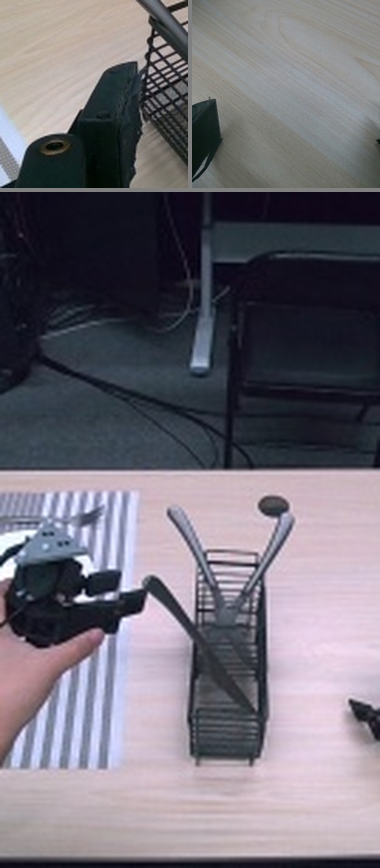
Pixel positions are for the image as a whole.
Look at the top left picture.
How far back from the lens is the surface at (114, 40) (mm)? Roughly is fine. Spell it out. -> Three hundred eighty-nine millimetres.
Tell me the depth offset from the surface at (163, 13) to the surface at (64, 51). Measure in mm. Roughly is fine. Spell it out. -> One hundred sixty-one millimetres.
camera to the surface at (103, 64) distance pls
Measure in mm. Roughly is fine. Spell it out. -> Three hundred sixty-nine millimetres.
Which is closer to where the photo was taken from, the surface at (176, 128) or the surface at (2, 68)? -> The surface at (176, 128).
